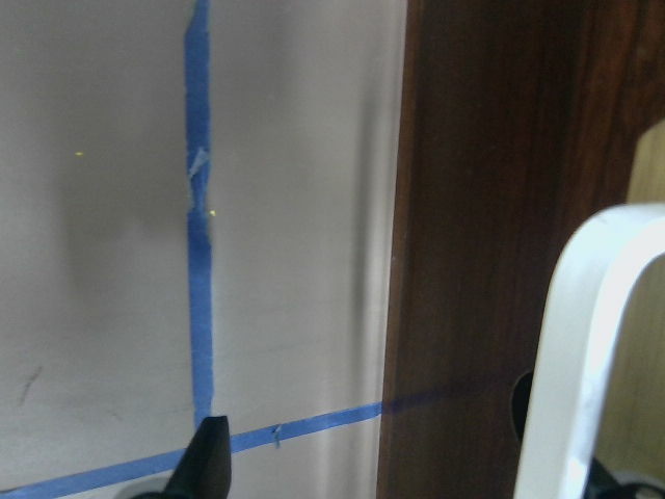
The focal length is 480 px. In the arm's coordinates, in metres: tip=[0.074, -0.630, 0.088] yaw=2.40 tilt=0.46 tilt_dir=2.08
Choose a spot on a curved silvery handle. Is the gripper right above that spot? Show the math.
Curved silvery handle: pixel (604, 260)
Where the gripper would land: (279, 322)
Offset right in the image ≈ 0.042 m
Offset up in the image ≈ 0.062 m
Image right, in the arm's axes = (cos(yaw), sin(yaw)) = (cos(2.40), sin(2.40)) = (-0.737, 0.675)
Image up, in the arm's axes = (-sin(yaw), cos(yaw)) = (-0.675, -0.737)
Move = offset right × image right + offset up × image up = 0.042 × (-0.737, 0.675) + 0.062 × (-0.675, -0.737) = (-0.073, -0.017) m
Target = tip + move = (0.074, -0.630) + (-0.073, -0.017) = (0.001, -0.647) m
Distance to move = √((-0.073)² + (-0.017)²) = 0.075 m
Lined up (within 0.02 m)? 0.075 ≥ 0.02, so no
